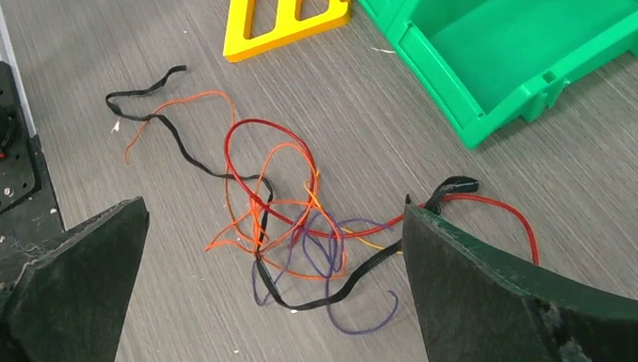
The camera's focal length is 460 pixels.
Assess if the surface at (x=42, y=263) is at a larger distance from the camera than the surface at (x=197, y=164). (Y/N)
Answer:
N
Does the gap between the lens and the surface at (x=468, y=72) exceed 70 centimetres? (Y/N)
Answer:
N
Is the surface at (x=344, y=311) more than 80 centimetres from where the picture was taken? (Y/N)
Answer:
N
Pick the farther one: the surface at (x=524, y=293) or the surface at (x=138, y=171).
Answer:
surface at (x=138, y=171)
So how far away from us is the surface at (x=527, y=267) in this picture, in cm? Digits only.
Answer:
10.0
